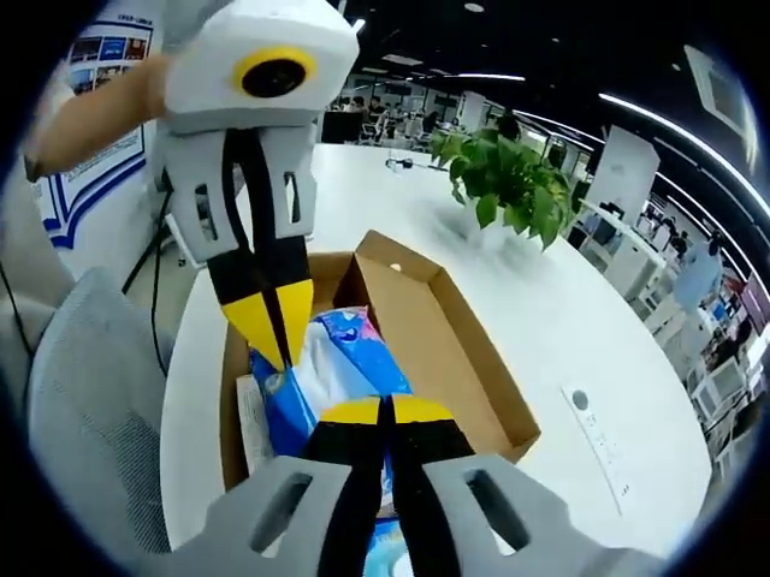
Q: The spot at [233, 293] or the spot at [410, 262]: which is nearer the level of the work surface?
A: It's the spot at [410, 262].
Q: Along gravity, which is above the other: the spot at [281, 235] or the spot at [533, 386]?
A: It's the spot at [281, 235].
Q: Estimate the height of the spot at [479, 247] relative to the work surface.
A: Its height is 0.0 in.
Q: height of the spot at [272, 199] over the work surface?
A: It's 9.3 in up.
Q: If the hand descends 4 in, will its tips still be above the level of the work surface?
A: yes
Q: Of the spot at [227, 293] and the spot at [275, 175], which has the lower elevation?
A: It's the spot at [227, 293].
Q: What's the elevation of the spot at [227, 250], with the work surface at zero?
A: Its height is 8.7 in.
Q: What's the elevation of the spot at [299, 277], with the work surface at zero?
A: Its height is 7.9 in.
